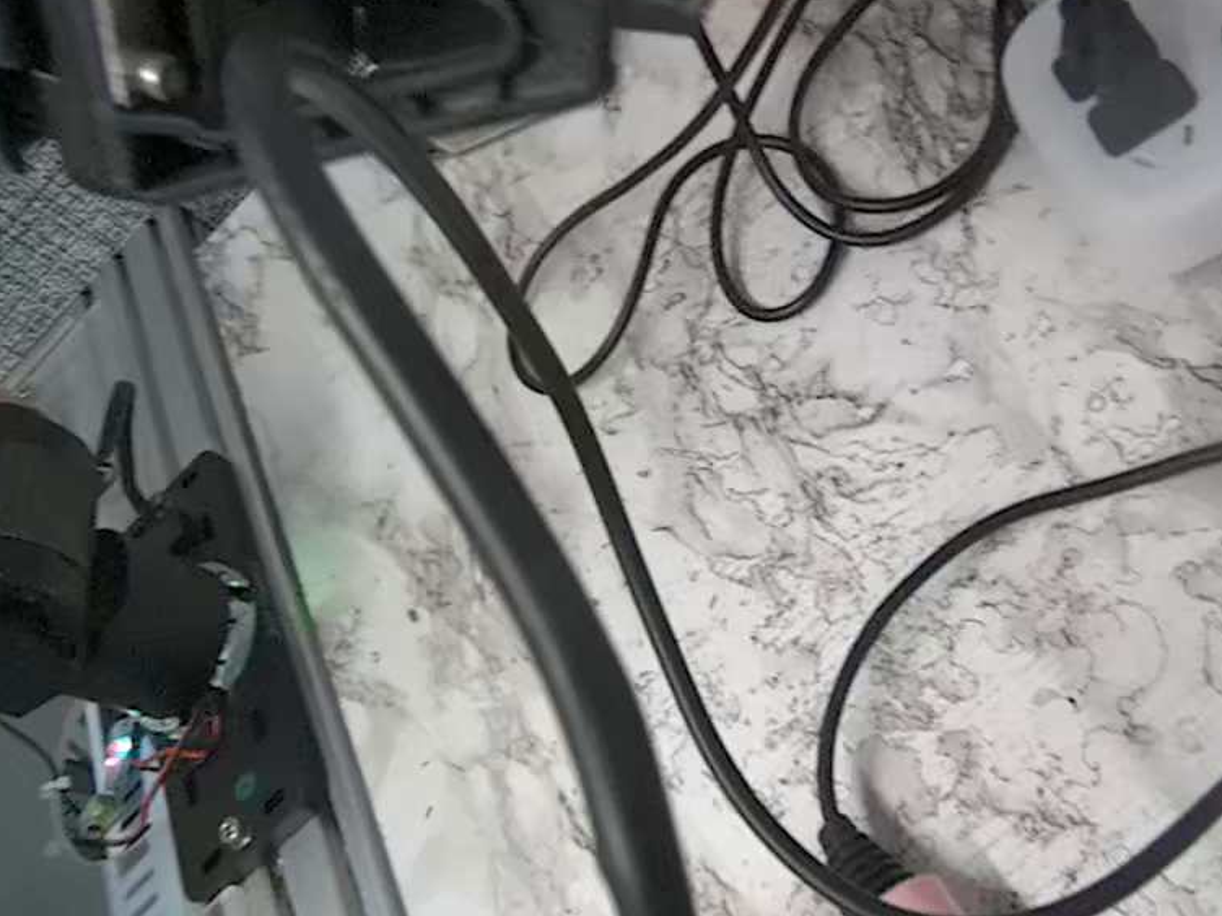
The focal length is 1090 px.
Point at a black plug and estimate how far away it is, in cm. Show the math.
Position in the image: (1107, 47)
Edge pixels: (1061, 2), (1158, 131)
Apparent size = sqrt((1158 - 1061)^2 + (131 - 2)^2) = 161 px
Actual size ≈ 4.5 cm
Distance = focal length * actual size / apparent size = 1090 * 4.5 / 161 = 30.5 cm
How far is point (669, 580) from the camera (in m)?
0.390
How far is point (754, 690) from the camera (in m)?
0.357
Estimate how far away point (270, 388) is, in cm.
55.7
